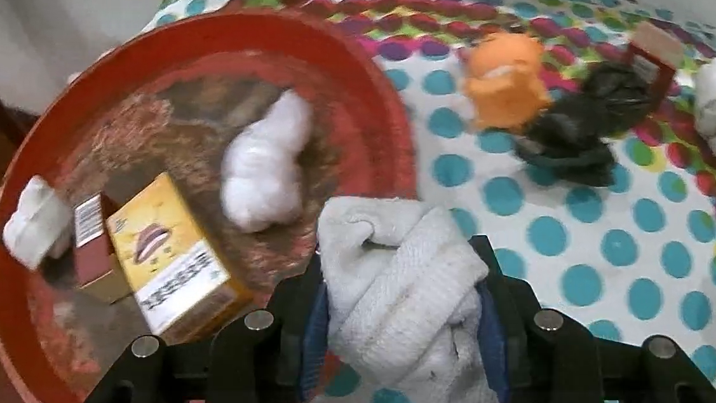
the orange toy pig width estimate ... 1.7 inches.
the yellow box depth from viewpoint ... 6.1 inches.
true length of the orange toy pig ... 2.5 inches.
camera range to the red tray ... 11.0 inches.
